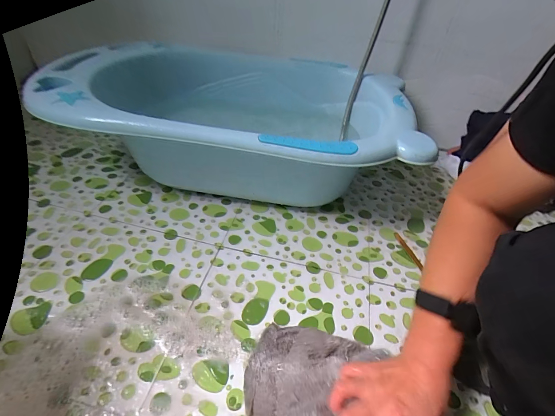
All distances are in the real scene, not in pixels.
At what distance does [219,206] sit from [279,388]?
40.1cm

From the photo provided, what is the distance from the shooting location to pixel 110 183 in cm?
69.4

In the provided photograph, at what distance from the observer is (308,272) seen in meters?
0.561

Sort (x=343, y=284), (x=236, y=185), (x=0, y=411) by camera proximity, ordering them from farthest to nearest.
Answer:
(x=236, y=185), (x=343, y=284), (x=0, y=411)

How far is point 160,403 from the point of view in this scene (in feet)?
1.278

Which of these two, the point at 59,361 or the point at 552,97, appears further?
the point at 59,361

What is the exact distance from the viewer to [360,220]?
2.235 feet

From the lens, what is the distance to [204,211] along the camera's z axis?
0.660m

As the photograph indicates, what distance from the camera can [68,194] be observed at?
651mm

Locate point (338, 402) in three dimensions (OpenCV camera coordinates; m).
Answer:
(0.072, 0.229, 0.343)

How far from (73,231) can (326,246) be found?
20.31 inches

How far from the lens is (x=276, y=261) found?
575mm

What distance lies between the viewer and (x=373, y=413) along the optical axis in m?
0.317

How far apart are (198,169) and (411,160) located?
1.316 ft

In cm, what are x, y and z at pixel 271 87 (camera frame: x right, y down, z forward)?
(-1.7, -36.2, 87.5)

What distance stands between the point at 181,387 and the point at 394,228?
52.0cm

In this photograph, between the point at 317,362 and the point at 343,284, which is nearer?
the point at 317,362

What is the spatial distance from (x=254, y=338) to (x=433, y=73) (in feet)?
2.716

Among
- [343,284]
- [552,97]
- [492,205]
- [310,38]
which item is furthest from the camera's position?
[310,38]

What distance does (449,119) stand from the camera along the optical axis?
33.84 inches

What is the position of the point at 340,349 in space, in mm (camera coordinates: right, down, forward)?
(91, 205, 421)

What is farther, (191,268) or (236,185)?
(236,185)

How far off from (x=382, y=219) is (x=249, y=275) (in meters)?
0.348
